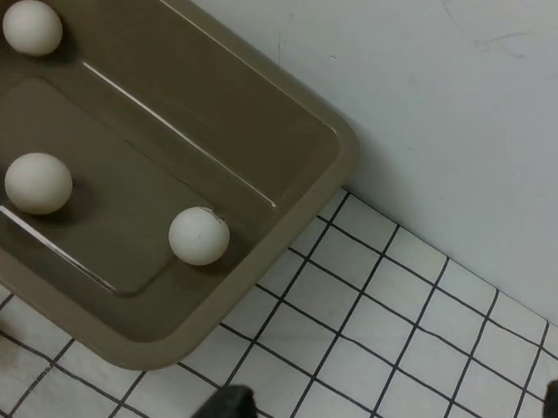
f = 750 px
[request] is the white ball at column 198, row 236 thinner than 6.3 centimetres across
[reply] yes
